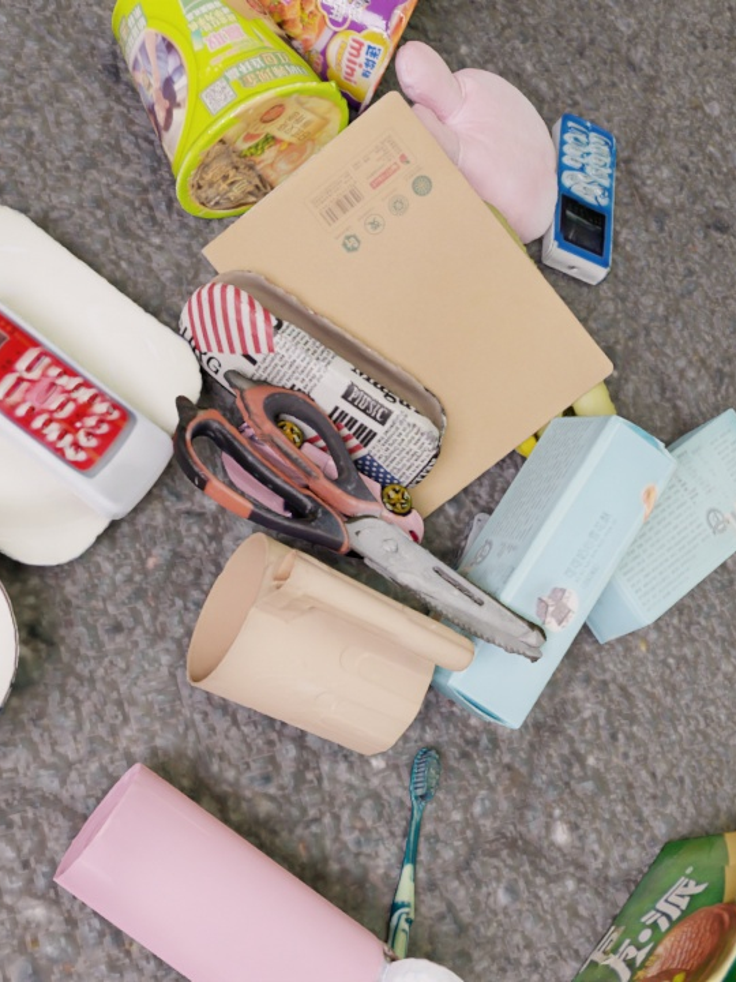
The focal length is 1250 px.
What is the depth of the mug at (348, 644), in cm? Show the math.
Edge pixels: (206, 597), (421, 706)
Actual span ≈ 12.1 cm
Span in the image = √((421 − 206)² + (706 − 597)²) = 241 px
Distance = focal length × actual span ÷ span in the image = 1250 × 12.1 ÷ 241 = 62.8 cm
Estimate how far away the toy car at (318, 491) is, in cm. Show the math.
Edge pixels: (196, 466), (441, 565)
Actual span ≈ 14.6 cm
Span in the image = √((441 − 196)² + (565 − 466)²) = 264 px
Distance = focal length × actual span ÷ span in the image = 1250 × 14.6 ÷ 264 = 69.1 cm
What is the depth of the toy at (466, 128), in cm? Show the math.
Edge pixels: (402, 44), (550, 228)
Actual span ≈ 15.3 cm
Span in the image = √((550 − 402)² + (228 − 44)²) = 236 px
Distance = focal length × actual span ÷ span in the image = 1250 × 15.3 ÷ 236 = 81.0 cm
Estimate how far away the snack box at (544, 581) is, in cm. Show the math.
Edge pixels: (627, 420), (460, 706)
Actual span ≈ 18.2 cm
Span in the image = √((627 − 460)² + (706 − 420)²) = 331 px
Distance = focal length × actual span ÷ span in the image = 1250 × 18.2 ÷ 331 = 68.7 cm
